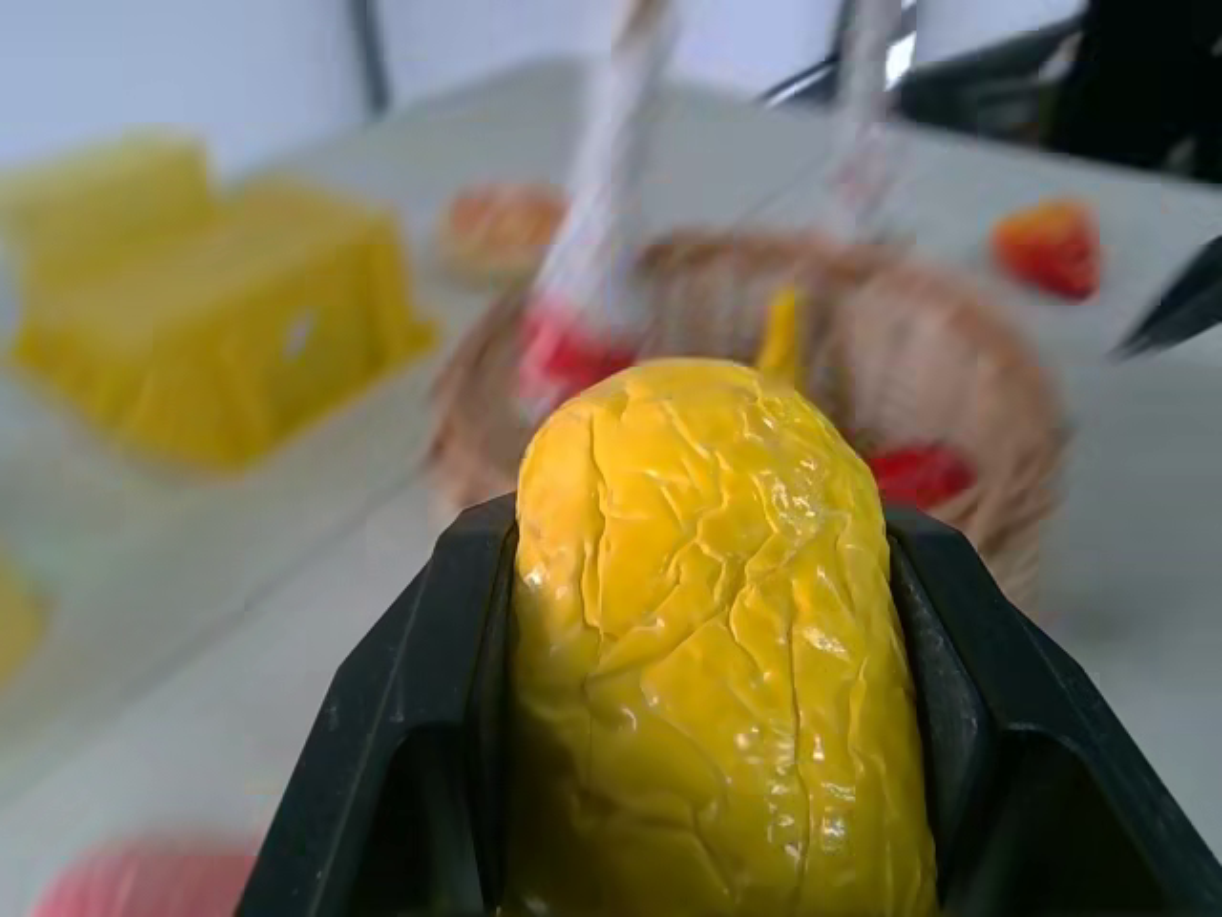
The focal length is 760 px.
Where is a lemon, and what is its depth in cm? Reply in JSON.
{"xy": [713, 648], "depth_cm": 6.7}
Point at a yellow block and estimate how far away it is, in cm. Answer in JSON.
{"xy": [230, 318], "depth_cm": 32.5}
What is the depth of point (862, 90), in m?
0.251
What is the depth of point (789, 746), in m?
0.063
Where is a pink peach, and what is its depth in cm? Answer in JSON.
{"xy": [144, 881], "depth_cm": 17.6}
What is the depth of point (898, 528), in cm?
8.3
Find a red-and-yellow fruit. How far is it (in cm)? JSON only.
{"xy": [1049, 243], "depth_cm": 44.6}
